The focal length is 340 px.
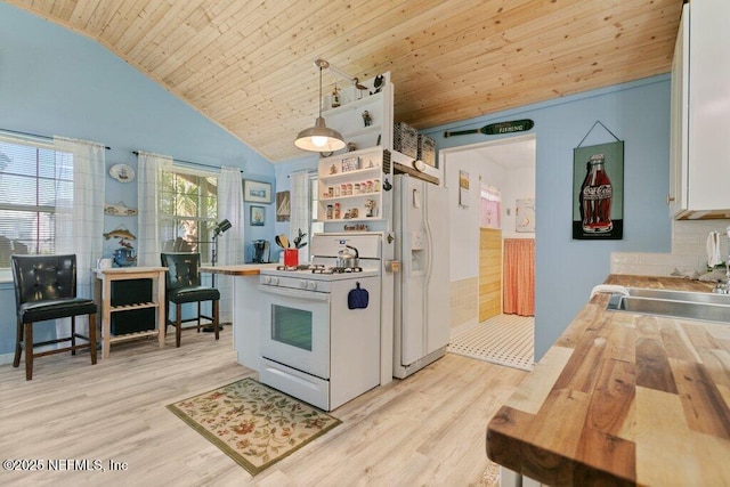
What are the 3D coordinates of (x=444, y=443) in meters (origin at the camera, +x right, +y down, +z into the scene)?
(0.46, 1.16, 1.97)

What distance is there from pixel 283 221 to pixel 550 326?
390cm

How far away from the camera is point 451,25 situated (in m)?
2.52

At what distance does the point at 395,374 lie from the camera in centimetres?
289

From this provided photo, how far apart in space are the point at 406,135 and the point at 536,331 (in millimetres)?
2184

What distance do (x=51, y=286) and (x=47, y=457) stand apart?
2.06 meters

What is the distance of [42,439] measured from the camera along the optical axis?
1.96 m

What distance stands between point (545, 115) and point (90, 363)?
4.79m

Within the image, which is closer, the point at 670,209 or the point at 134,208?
the point at 670,209

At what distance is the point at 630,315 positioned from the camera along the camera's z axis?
4.18 ft

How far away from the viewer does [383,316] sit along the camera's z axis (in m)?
2.72

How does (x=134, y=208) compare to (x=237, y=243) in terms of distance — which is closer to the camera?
(x=134, y=208)

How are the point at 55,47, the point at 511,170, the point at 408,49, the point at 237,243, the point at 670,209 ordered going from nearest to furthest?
the point at 670,209 < the point at 408,49 < the point at 55,47 < the point at 237,243 < the point at 511,170

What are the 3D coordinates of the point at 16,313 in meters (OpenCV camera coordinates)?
(-3.27, 0.65, 3.18)

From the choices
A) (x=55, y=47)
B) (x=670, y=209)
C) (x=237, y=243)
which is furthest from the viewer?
(x=237, y=243)

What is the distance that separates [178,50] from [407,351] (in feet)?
12.6

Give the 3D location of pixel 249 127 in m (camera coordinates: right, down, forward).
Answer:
(-1.59, -1.59, 4.65)

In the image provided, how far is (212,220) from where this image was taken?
4.80 metres

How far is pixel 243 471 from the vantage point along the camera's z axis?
171cm

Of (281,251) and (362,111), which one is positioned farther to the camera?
(281,251)

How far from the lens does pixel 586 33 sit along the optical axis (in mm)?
2389

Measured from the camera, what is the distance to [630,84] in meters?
2.68

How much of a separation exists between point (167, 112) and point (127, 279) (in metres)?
2.14
